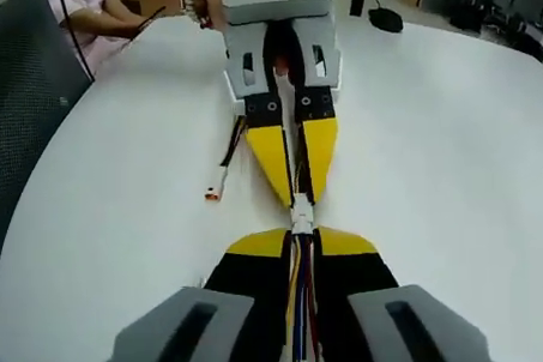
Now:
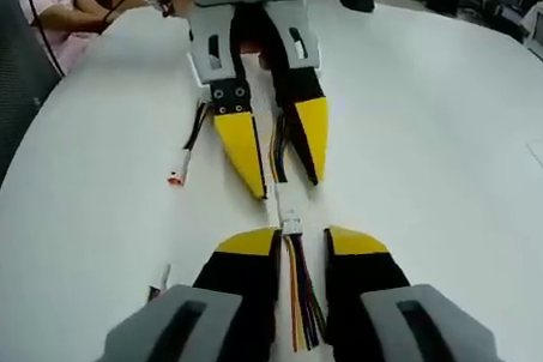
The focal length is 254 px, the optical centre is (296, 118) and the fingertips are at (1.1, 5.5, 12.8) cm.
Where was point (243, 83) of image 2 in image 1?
[276, 98]
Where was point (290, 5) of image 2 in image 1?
[318, 22]
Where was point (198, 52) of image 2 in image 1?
[233, 68]
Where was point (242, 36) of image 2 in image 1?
[275, 52]
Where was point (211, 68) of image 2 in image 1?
[245, 84]
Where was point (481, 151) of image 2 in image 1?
[498, 174]
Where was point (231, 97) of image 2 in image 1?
[264, 111]
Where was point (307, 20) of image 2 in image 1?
[334, 38]
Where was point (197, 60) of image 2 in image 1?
[232, 76]
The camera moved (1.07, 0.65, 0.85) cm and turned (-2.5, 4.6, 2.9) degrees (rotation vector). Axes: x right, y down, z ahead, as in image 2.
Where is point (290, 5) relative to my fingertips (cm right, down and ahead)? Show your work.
In image 1: (318, 22)
Lens distortion: too large to triangulate
Depth ≈ 16.6 cm
Right of the camera ≈ -0.4 cm
Down from the camera ≈ -8.0 cm
Offset = (right, down, depth) − fingertips = (-0.4, -8.0, 16.6) − (1.1, 5.5, 12.8) = (-1.5, -13.5, 3.8) cm
Would the fingertips close on that exact spot? no
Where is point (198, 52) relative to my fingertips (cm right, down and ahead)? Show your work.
In image 1: (233, 68)
Lens distortion: too large to triangulate
Depth ≈ 14.5 cm
Right of the camera ≈ -6.1 cm
Down from the camera ≈ -4.1 cm
Offset = (right, down, depth) − fingertips = (-6.1, -4.1, 14.5) − (1.1, 5.5, 12.8) = (-7.2, -9.6, 1.7) cm
Would the fingertips close on that exact spot? no
